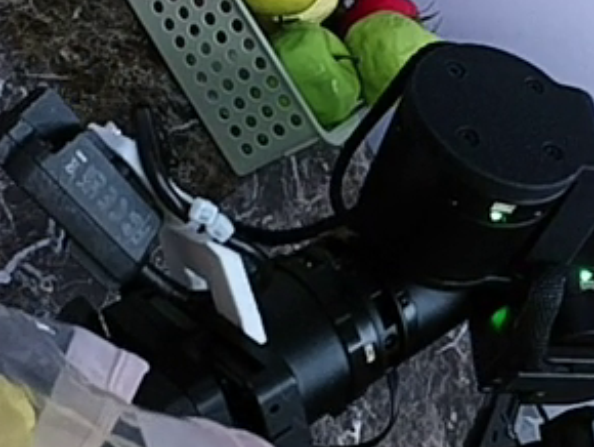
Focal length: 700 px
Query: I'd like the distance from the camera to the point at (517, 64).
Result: 21.0cm
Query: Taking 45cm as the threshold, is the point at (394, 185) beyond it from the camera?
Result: No
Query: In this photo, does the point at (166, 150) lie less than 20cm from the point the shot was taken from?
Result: No
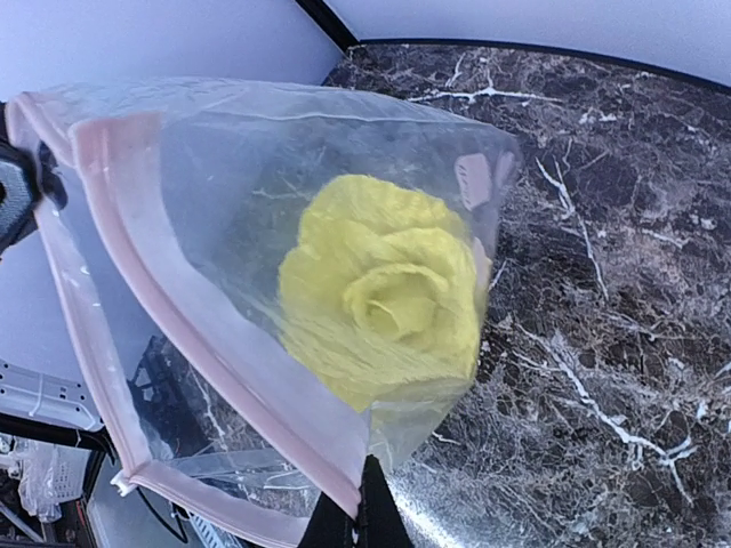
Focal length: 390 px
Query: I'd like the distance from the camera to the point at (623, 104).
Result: 33.3cm
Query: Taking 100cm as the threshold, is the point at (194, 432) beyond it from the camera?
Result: No
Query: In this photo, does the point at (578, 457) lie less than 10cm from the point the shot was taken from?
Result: No
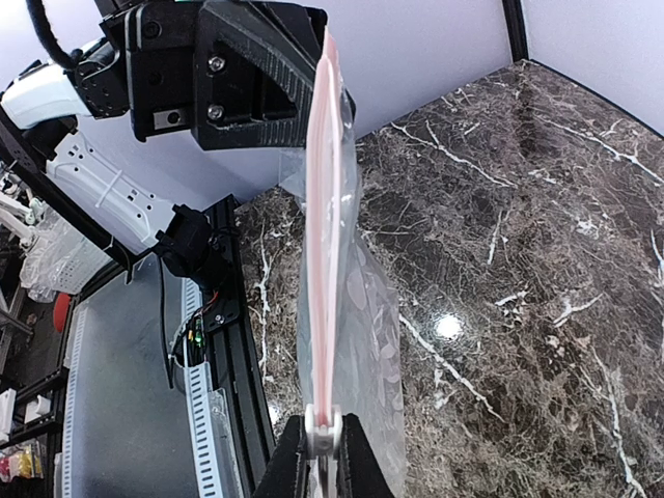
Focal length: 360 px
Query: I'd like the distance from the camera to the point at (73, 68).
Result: 20.1cm
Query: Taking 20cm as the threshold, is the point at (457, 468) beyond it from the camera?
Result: Yes
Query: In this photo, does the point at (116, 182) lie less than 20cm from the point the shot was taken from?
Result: No
